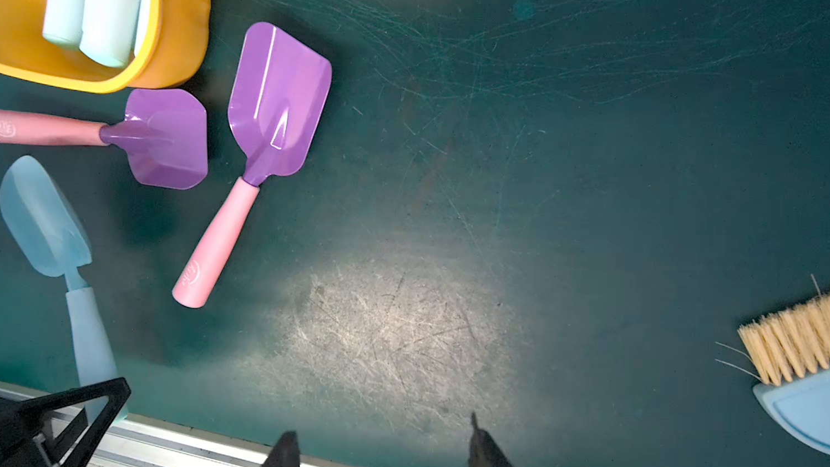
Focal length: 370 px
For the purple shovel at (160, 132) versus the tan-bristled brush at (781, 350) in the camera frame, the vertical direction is up.
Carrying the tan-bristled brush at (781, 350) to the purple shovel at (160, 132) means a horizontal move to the left in the frame.
